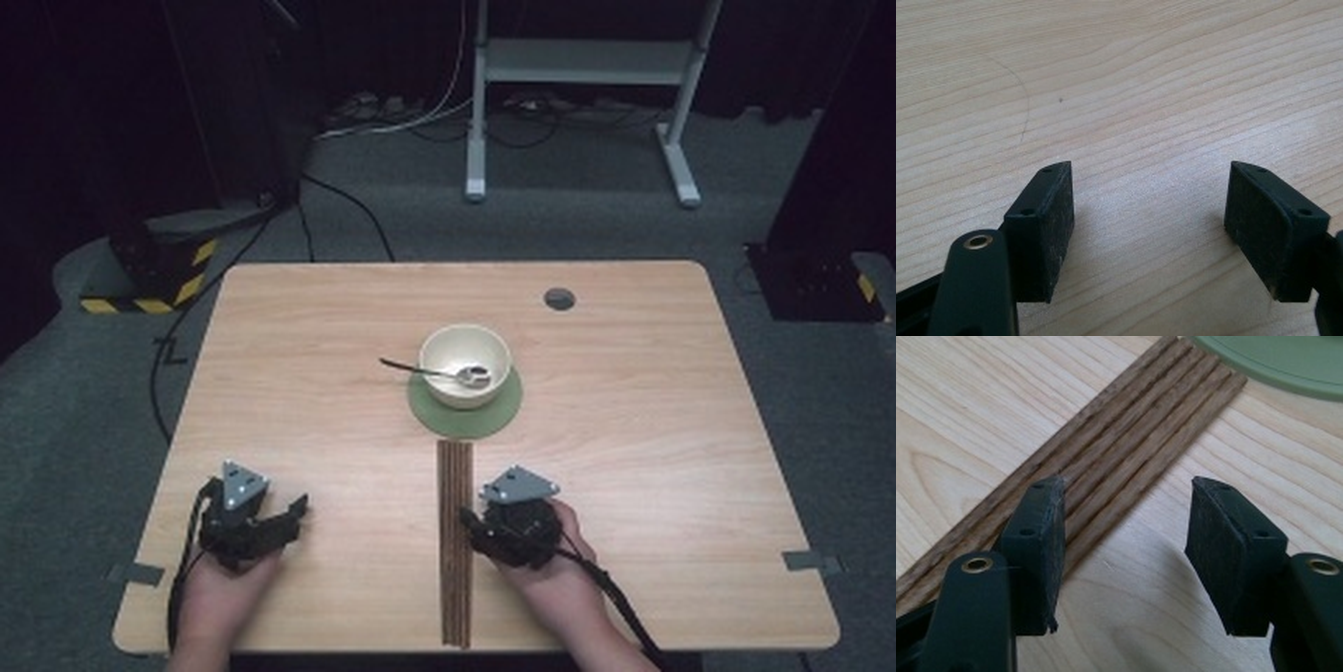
<question>What distance is the coaster located at 1319,353 from the camera at?</question>
<answer>164 millimeters, roughly.</answer>
<question>What distance is the spot at 1254,469 from the camera at?</question>
<answer>135 millimeters, roughly.</answer>
<question>What distance is the sticks located at 1113,451 from the camera at?</question>
<answer>129 millimeters, roughly.</answer>
<question>What distance is the spot at 1230,628 from the camera at?</question>
<answer>79 millimeters, roughly.</answer>
<question>What distance is the spot at 934,654 from the camera at?</question>
<answer>49 millimeters, roughly.</answer>
<question>What distance is the spot at 1019,351 from the camera at?</question>
<answer>160 millimeters, roughly.</answer>
